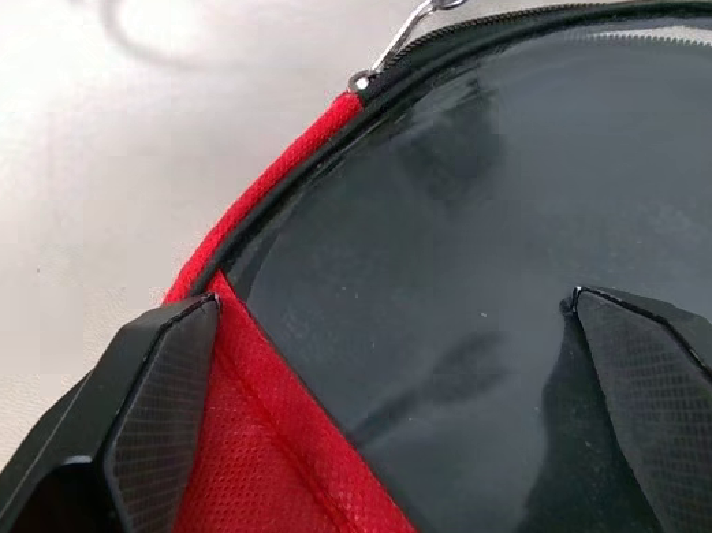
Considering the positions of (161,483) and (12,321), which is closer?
(161,483)

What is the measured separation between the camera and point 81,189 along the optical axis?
0.127 m

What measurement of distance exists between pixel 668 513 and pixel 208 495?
2.70 inches

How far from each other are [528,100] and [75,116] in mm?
113

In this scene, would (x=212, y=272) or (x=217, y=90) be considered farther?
(x=217, y=90)

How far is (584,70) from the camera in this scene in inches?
5.06

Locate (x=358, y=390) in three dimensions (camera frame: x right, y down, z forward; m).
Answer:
(0.000, 0.023, 0.100)

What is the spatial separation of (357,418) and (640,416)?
46mm

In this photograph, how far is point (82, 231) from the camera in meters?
0.123

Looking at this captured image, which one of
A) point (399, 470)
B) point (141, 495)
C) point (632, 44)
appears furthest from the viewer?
point (632, 44)

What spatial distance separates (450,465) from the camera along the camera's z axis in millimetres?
95

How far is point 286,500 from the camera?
87mm

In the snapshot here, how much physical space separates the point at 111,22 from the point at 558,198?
0.428 ft

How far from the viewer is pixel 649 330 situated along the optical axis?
81 mm

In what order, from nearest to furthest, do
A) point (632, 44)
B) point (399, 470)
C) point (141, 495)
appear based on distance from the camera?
point (141, 495) → point (399, 470) → point (632, 44)

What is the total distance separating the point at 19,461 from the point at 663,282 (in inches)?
4.48

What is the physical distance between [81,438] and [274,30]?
0.125 meters

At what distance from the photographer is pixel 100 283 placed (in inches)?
4.65

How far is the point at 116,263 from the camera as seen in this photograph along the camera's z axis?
0.395 feet

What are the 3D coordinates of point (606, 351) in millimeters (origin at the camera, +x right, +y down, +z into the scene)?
(42, 14, 91)

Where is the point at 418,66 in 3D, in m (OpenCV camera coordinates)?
(0.014, -0.045, 0.120)

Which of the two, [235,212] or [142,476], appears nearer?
[142,476]

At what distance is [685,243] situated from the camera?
114 mm
